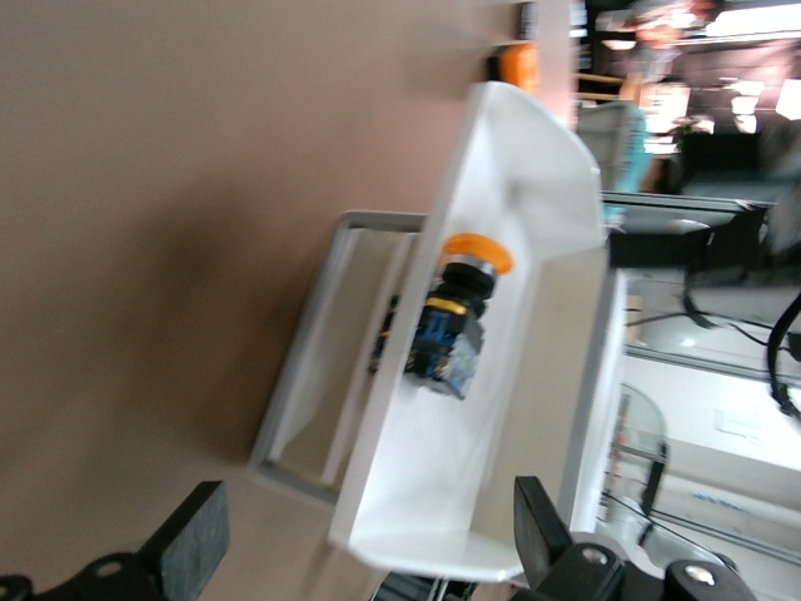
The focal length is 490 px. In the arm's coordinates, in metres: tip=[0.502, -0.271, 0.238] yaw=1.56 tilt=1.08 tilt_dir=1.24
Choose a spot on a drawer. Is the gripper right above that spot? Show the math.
Drawer: pixel (501, 413)
Where the gripper would land: (16, 345)
Gap right in the image ~ 0.226 m
Gap up in the image ~ -0.112 m
Image right, in the arm's axes = (cos(yaw), sin(yaw)) = (cos(1.56), sin(1.56)) = (0.011, 1.000)
Image up, in the arm's axes = (-sin(yaw), cos(yaw)) = (-1.000, 0.011)
Move = gap right * image right + gap up * image up = 0.226 * (0.011, 1.000) + (-0.112) * (-1.000, 0.011) = (0.114, 0.225) m
New position = tip + move = (0.502, -0.271) + (0.114, 0.225) = (0.616, -0.046) m
Distance to move = sqrt(0.114**2 + 0.225**2) = 0.252 m
Lined up (within 0.02 m)? 0.252 >= 0.02, so no
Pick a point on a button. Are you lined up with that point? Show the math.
Button: pixel (457, 319)
Where the gripper would land: (16, 345)
Gap right in the image ~ 0.149 m
Gap up in the image ~ 0.000 m
Image right, in the arm's axes = (cos(yaw), sin(yaw)) = (cos(1.56), sin(1.56)) = (0.011, 1.000)
Image up, in the arm's axes = (-sin(yaw), cos(yaw)) = (-1.000, 0.011)
Move = gap right * image right + gap up * image up = 0.149 * (0.011, 1.000) + 0.000 * (-1.000, 0.011) = (0.002, 0.149) m
New position = tip + move = (0.502, -0.271) + (0.002, 0.149) = (0.504, -0.122) m
Distance to move = sqrt(0.002**2 + 0.149**2) = 0.149 m
Lined up (within 0.02 m)? 0.149 >= 0.02, so no
